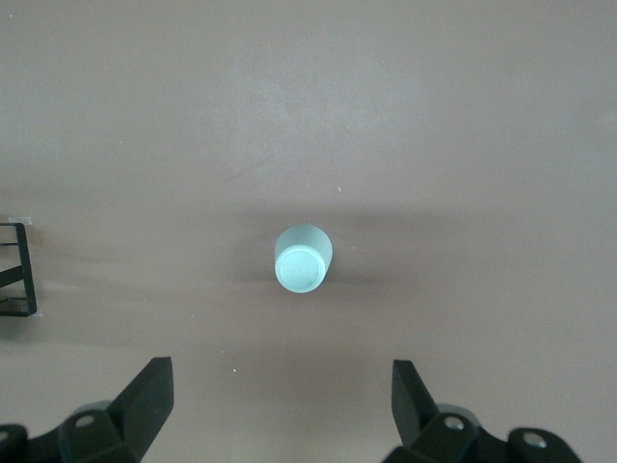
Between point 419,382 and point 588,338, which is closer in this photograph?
point 419,382

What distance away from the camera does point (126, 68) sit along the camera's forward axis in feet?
1.50

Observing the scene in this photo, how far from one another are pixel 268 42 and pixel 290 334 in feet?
1.25

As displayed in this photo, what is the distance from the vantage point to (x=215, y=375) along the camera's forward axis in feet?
1.77

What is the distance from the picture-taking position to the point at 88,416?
11.5cm

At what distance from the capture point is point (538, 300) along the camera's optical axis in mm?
502

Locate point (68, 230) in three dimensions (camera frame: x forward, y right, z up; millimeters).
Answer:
(503, -329, 4)

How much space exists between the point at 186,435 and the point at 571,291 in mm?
590

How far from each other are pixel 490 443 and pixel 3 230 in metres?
0.62

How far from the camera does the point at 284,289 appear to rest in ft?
1.67

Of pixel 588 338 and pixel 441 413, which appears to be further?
pixel 588 338

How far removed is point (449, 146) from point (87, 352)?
0.58 m

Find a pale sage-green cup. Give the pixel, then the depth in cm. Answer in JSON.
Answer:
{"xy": [303, 258], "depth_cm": 41.3}

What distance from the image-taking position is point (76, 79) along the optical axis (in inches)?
18.22

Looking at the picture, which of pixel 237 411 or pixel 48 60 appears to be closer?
pixel 48 60

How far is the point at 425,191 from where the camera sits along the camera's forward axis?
47.7 centimetres

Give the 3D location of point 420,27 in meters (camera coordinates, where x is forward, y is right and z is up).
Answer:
(0.439, 0.130, 0.244)

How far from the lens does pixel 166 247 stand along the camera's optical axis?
50.3 centimetres
